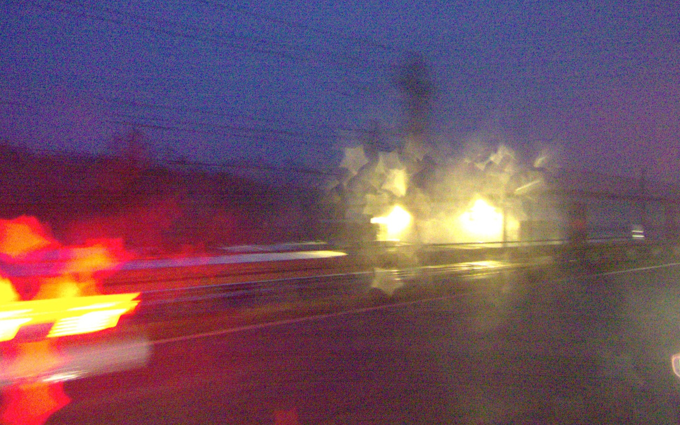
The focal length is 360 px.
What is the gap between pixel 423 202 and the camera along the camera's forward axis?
10.8m

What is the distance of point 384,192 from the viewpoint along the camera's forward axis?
70.1 metres

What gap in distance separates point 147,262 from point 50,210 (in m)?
0.50

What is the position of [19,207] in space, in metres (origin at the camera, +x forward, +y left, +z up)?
(1.71, 1.52, 0.02)

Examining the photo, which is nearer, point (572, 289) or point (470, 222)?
point (572, 289)

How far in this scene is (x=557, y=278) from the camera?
29.7ft

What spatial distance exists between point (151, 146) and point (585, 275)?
45.0 metres

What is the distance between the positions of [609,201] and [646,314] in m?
53.2

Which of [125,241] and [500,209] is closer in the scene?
[125,241]

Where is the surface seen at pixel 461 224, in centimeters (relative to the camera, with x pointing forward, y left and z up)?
(5399, -1818, -168)

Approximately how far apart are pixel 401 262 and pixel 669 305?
4.87m

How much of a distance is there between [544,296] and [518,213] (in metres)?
43.8

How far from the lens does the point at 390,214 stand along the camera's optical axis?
68464 mm

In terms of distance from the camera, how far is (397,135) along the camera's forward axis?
10354mm

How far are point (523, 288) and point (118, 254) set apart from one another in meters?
8.16

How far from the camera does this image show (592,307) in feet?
20.6

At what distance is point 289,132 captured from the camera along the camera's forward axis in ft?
38.3

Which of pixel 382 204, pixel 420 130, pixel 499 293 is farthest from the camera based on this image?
pixel 382 204

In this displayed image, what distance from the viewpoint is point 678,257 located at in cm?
1356

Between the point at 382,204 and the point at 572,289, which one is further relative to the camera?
the point at 382,204

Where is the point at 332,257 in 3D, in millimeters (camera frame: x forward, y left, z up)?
(6491, 130, -783)

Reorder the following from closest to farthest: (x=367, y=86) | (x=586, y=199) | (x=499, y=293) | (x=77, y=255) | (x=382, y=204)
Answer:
(x=367, y=86) → (x=77, y=255) → (x=499, y=293) → (x=586, y=199) → (x=382, y=204)

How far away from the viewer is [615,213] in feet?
162
